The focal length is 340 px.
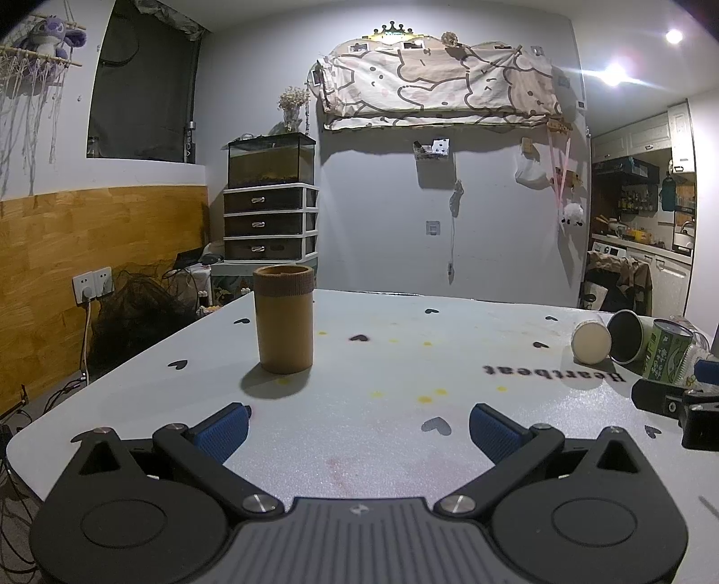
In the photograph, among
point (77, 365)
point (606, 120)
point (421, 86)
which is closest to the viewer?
point (77, 365)

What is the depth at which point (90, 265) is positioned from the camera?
77.9cm

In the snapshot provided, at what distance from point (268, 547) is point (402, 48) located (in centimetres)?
148.9

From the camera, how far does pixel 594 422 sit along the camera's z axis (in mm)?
276

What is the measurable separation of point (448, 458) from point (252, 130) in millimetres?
1463

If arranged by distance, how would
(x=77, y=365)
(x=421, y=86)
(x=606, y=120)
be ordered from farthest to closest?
(x=606, y=120) → (x=421, y=86) → (x=77, y=365)

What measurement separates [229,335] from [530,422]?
0.435 meters

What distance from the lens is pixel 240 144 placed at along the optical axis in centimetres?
108.1

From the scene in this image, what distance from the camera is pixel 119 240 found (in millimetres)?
888

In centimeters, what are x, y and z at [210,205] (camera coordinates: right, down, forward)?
(-67.6, -55.7, 135.6)

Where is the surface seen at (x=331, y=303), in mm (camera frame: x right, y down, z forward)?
(-56, -49, 672)

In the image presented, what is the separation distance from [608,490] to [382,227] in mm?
1287

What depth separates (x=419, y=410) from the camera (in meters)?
0.321

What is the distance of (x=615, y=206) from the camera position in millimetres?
2551

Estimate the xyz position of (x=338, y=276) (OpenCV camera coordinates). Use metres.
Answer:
(-0.084, -0.208, 1.360)

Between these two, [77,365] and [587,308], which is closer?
[77,365]

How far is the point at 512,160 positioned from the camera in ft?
3.509

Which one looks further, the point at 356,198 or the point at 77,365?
the point at 356,198

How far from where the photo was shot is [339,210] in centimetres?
127.5

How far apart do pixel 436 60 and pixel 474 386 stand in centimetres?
127.0

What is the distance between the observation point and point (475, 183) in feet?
3.728

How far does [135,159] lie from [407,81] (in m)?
1.056

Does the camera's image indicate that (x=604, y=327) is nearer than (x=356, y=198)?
Yes
